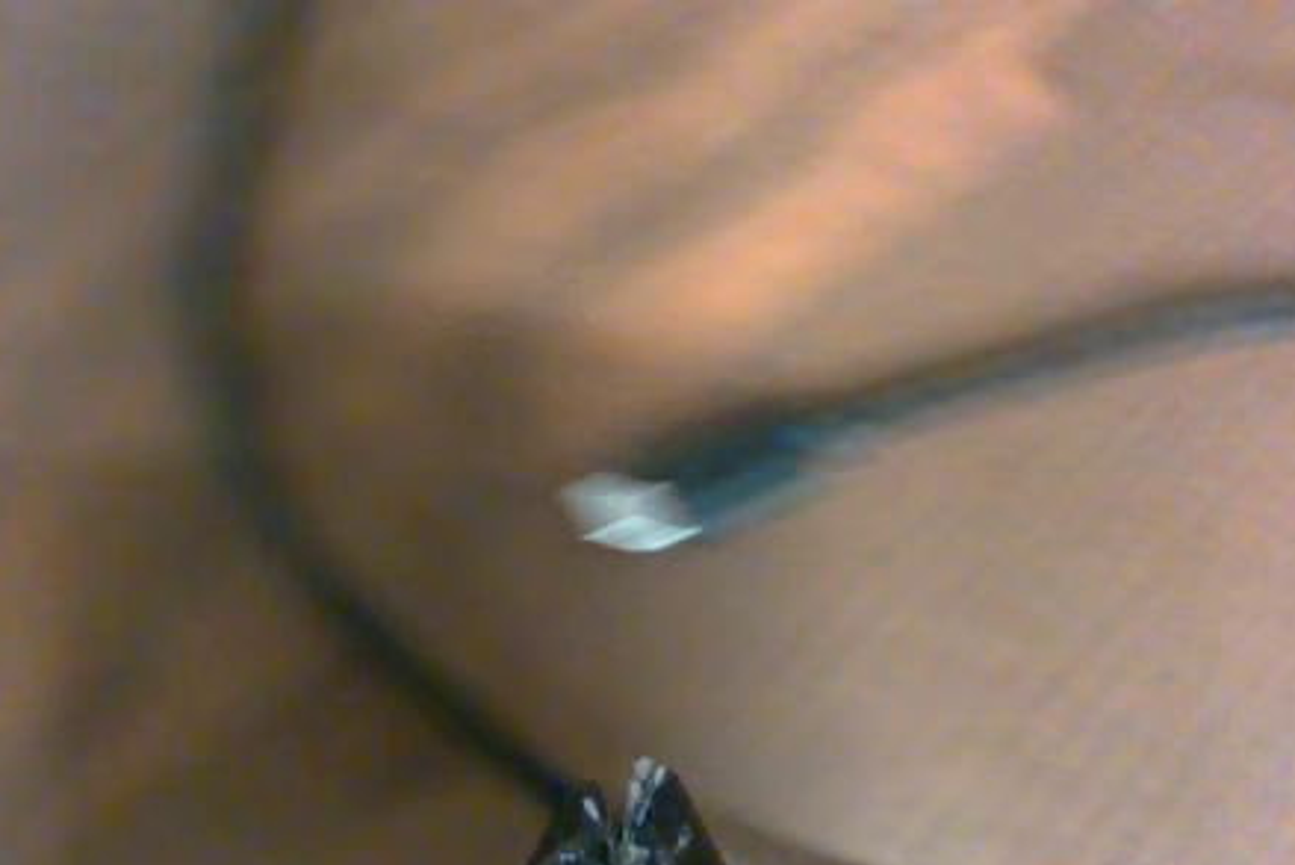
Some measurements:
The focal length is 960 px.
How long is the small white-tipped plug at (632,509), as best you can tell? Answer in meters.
Approximately 0.017 meters

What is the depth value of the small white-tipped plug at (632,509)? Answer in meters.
Approximately 0.121 meters

